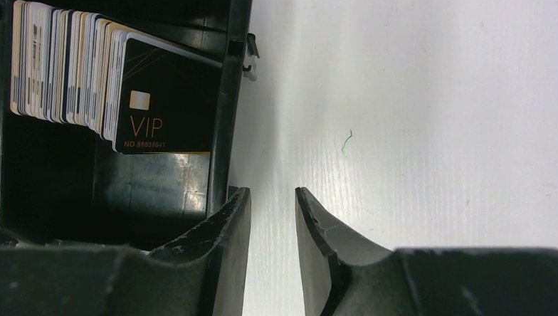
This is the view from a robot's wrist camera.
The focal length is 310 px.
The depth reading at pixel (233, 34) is 14.6 cm.
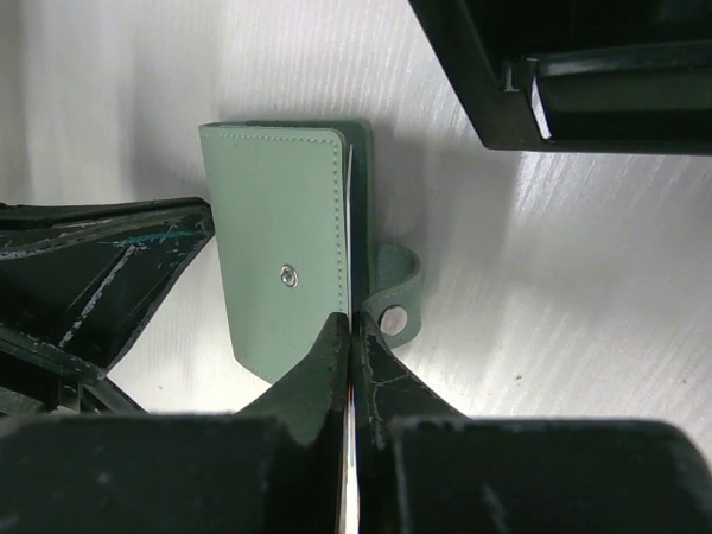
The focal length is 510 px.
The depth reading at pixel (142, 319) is 21.5 cm.
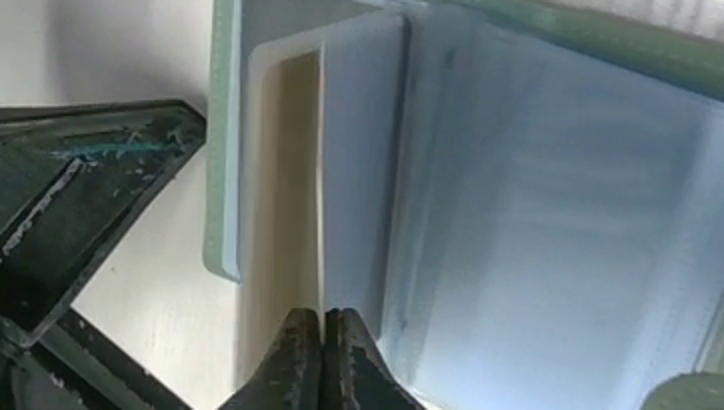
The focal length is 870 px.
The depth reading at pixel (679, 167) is 16.6 cm.
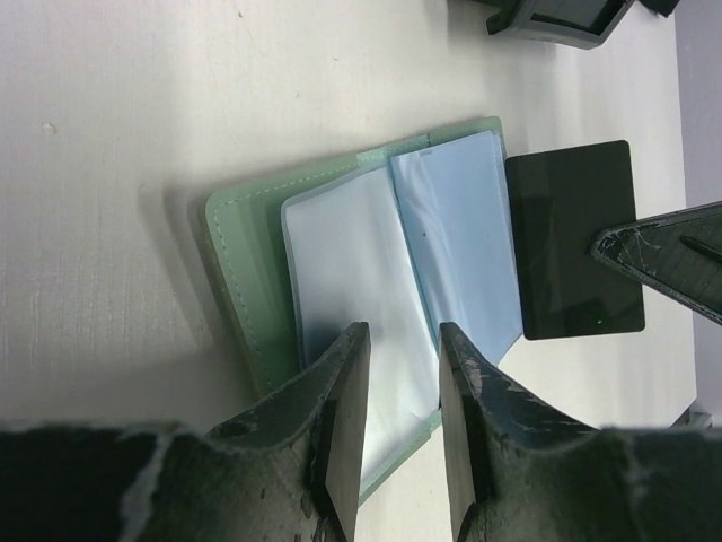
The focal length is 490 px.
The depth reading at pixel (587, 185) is 20.7 cm.
